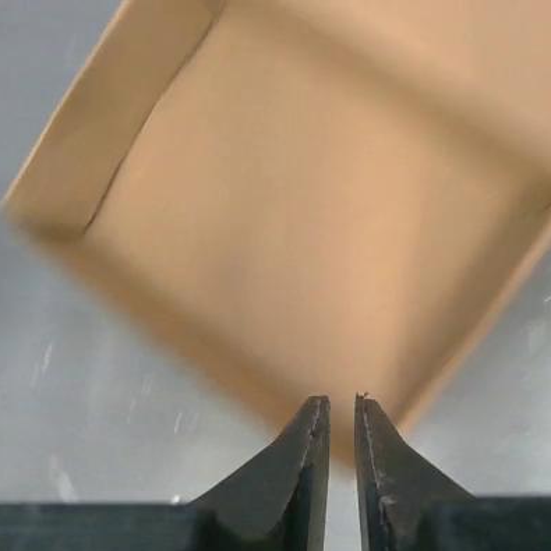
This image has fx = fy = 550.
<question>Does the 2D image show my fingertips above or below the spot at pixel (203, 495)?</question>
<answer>Above.</answer>
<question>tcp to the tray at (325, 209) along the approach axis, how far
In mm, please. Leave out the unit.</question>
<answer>202</answer>
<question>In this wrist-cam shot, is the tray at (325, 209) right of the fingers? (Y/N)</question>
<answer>N.</answer>
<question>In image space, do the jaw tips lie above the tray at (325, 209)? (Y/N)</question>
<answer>N.</answer>
